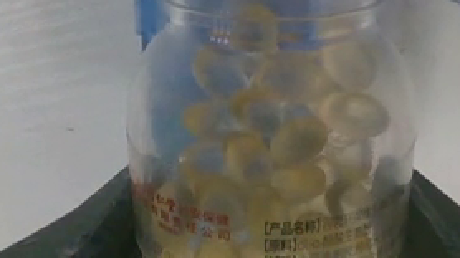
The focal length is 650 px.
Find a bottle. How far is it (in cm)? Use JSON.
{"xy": [273, 134], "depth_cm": 9.6}
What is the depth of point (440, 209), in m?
0.11
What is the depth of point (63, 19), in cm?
15.8
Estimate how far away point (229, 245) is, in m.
0.10
